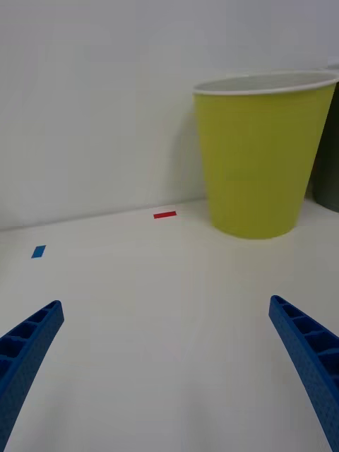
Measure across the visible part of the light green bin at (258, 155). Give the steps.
Real size ~ 28.1 cm
Edge pixels: (264, 74), (281, 234)
Size in the image = sqrt((281 - 264)**2 + (234 - 74)**2) = 161 px
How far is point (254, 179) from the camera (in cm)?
39.9
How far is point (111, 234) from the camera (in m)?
0.533
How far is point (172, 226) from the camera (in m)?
0.533
